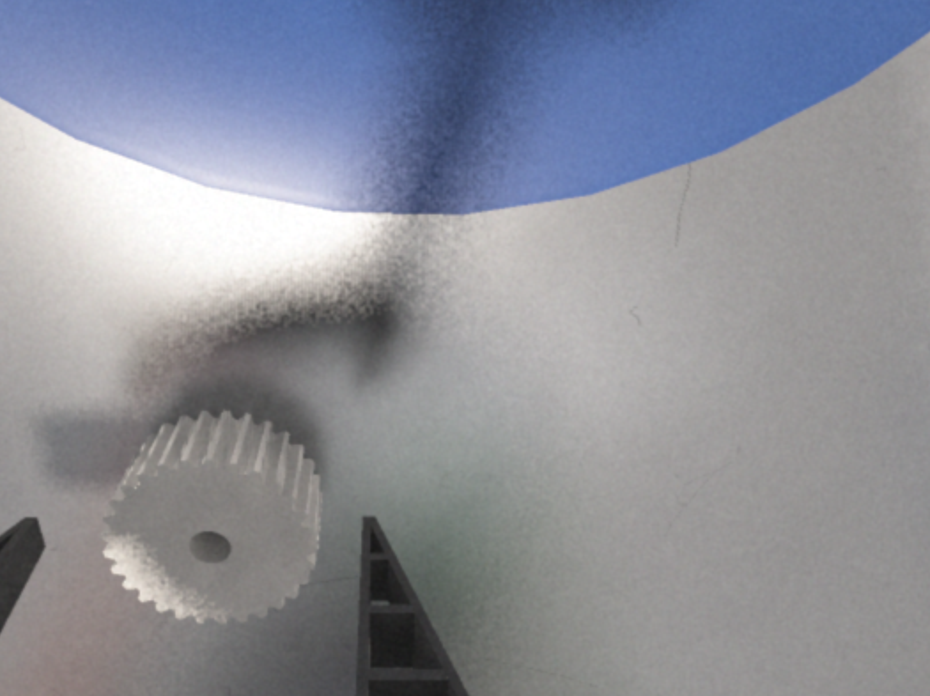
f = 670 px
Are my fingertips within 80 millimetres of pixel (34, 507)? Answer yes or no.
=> Yes.
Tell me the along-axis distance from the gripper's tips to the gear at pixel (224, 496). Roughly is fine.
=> That'd be 0.01 metres.
